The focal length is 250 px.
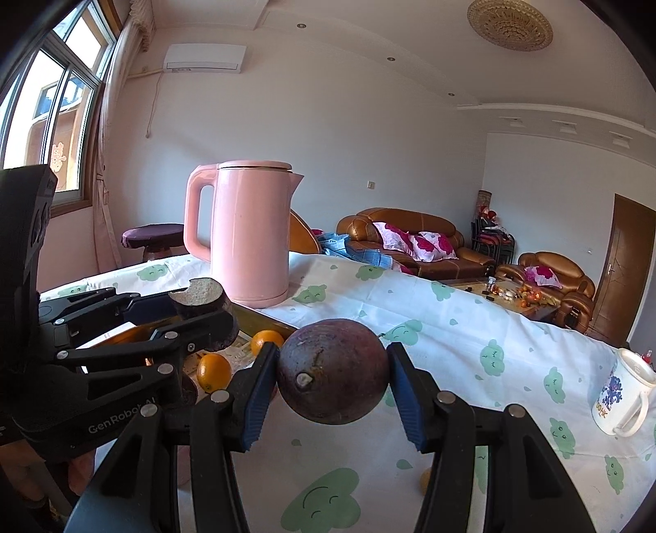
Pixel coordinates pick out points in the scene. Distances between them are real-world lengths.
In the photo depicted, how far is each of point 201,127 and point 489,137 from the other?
4.631m

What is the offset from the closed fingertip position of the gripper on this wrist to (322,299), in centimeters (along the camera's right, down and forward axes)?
(-1.6, -0.6, 30.6)

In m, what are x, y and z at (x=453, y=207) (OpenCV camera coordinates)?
(1.967, -1.205, 3.592)

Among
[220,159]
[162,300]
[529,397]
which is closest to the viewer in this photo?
[162,300]

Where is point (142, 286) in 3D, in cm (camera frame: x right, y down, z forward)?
(-34.3, 0.7, 36.6)

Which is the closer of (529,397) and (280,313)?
(529,397)

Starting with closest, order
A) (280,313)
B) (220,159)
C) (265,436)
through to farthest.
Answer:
(265,436) < (280,313) < (220,159)

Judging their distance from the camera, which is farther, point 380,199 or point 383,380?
point 380,199

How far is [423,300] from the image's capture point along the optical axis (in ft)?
1.286

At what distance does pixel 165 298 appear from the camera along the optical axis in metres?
0.143

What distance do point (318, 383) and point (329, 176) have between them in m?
2.768

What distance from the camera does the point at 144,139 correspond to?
156.4cm

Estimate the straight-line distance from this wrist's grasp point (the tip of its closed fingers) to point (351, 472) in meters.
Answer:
0.112

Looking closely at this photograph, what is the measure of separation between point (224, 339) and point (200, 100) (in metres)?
2.604

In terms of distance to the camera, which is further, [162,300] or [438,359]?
[438,359]

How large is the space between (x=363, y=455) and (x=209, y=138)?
255.0 cm

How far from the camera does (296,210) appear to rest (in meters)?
2.554

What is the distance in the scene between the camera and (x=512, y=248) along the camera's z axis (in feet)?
10.823

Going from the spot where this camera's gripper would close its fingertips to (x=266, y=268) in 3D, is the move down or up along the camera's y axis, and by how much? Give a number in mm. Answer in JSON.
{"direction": "up", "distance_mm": 58}

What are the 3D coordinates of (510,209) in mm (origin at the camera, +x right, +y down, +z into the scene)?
(3048, -1236, 3349)

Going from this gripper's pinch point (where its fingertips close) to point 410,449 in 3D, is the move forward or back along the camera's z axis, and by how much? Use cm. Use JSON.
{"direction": "forward", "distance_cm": 4.6}

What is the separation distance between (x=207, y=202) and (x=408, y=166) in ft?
8.168

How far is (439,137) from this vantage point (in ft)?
9.989

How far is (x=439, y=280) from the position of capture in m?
2.396

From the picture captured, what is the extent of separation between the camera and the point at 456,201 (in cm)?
359.5

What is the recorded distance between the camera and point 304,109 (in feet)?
7.133

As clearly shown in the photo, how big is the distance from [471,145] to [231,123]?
3769 millimetres
